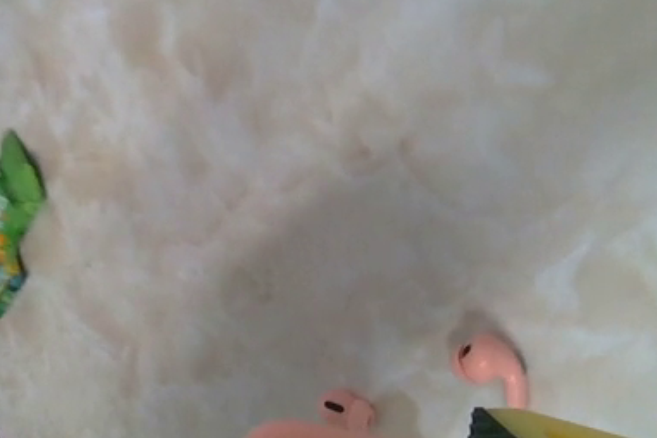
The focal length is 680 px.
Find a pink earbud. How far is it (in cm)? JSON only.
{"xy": [485, 359], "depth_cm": 21.4}
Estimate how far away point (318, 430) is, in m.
0.157
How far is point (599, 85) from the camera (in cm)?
18.8
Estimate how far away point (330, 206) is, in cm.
26.9
